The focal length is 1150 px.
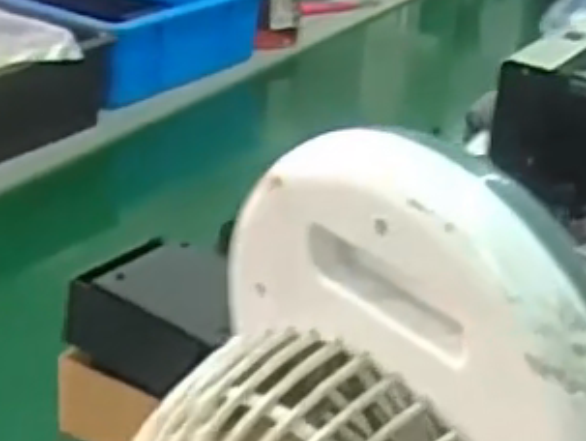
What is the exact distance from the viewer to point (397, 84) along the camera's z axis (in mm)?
1868

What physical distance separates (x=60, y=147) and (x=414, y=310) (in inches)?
30.99

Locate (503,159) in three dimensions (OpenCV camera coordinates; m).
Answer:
(0.172, -0.050, 0.932)

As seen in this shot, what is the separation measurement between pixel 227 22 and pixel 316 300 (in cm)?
94.8

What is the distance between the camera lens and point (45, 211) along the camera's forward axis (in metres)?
1.07

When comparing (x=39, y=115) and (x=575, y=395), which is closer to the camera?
(x=575, y=395)

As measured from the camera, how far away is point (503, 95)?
3.078 ft

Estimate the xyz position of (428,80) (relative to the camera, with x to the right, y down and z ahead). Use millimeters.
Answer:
(224, -232, 1889)

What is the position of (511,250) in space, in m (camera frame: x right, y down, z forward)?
(0.062, 0.008, 0.323)

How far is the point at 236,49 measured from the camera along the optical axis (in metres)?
1.33

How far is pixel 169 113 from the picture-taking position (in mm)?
1238

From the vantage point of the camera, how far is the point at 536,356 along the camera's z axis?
0.32 metres

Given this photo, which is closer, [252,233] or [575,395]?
[575,395]

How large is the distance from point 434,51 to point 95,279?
4.350 feet

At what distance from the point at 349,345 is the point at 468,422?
2.26 inches

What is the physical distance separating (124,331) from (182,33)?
68.2 cm

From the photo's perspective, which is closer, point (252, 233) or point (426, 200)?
point (426, 200)

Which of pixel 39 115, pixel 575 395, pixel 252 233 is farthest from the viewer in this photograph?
pixel 39 115

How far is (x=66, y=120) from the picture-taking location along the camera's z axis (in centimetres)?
109.5

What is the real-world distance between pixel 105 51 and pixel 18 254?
0.22 metres

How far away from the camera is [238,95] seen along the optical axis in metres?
1.36

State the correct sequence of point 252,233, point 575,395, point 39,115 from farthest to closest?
1. point 39,115
2. point 252,233
3. point 575,395

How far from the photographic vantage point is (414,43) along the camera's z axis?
1.84 meters
